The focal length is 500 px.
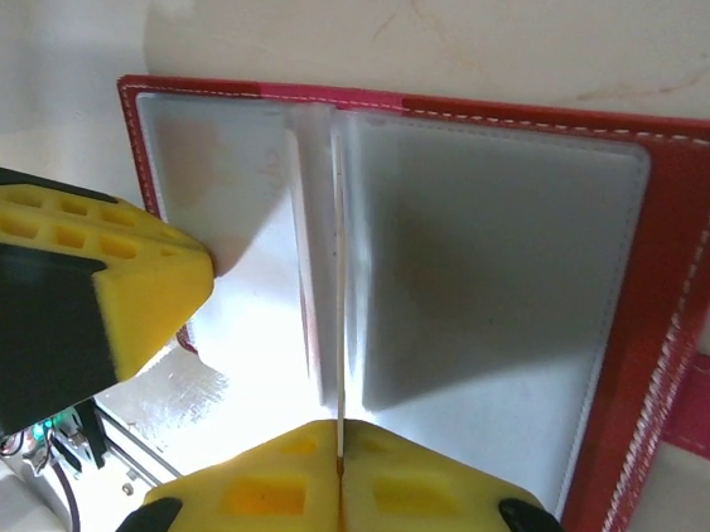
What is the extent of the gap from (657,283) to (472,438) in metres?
0.06

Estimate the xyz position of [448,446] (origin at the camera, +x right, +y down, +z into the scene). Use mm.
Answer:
(24, 47, 129)

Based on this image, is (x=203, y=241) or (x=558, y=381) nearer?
(x=558, y=381)

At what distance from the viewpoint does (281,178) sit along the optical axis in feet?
0.40

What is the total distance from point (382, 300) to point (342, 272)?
0.48 inches

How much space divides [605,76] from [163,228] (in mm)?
124

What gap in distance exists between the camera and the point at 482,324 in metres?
0.11

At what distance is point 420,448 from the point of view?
78 millimetres

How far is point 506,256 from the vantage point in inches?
3.95

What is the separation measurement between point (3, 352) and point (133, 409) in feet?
0.59

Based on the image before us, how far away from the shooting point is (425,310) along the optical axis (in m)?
0.12

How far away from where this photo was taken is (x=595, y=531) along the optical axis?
0.11m

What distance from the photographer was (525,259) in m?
0.10

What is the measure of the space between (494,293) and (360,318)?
0.124ft

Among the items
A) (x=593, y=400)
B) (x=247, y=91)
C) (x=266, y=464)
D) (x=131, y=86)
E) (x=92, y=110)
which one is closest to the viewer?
(x=266, y=464)

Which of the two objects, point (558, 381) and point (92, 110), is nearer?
point (558, 381)

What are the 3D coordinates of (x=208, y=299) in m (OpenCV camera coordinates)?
(-0.050, 0.011, 0.166)

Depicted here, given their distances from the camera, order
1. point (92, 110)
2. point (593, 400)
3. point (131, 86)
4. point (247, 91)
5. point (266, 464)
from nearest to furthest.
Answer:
point (266, 464) < point (593, 400) < point (247, 91) < point (131, 86) < point (92, 110)

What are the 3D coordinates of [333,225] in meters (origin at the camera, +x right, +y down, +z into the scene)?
(-0.005, -0.010, 0.121)

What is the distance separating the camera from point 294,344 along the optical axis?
0.15 m

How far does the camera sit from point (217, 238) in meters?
0.15

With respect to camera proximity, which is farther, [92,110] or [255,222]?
[92,110]

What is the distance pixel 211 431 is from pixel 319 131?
16.7cm
